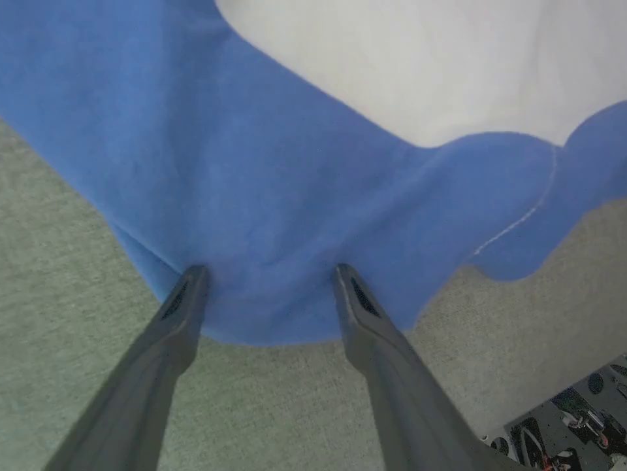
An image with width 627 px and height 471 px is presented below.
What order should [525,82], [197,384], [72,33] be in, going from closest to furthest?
[72,33], [197,384], [525,82]

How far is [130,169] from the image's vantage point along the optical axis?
0.088 m

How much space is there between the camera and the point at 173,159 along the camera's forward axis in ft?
0.297

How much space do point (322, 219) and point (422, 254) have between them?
1.54 inches

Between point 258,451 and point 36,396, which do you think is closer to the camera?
point 36,396

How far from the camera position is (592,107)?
0.136 meters

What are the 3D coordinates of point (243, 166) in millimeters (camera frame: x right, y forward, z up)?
(-22, 98, 21)

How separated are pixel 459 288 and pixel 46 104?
154mm

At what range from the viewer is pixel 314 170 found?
10.5cm

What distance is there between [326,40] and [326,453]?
147 millimetres

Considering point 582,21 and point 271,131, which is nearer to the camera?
point 271,131

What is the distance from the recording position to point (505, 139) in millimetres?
121

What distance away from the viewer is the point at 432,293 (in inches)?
4.87

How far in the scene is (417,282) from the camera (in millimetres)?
119

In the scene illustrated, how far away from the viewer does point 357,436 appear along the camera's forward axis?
4.87 inches

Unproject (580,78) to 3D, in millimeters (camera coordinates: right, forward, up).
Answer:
(109, 135, 64)

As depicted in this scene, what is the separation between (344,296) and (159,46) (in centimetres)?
8.8

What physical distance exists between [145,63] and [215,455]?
128 mm

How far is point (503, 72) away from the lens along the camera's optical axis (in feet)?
0.410

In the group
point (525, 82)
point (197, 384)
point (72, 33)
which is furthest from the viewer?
point (525, 82)

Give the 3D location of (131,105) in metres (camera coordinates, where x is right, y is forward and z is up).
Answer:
(-0.052, 0.086, 0.037)

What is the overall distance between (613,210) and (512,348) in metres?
0.081

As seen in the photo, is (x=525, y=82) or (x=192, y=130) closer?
(x=192, y=130)
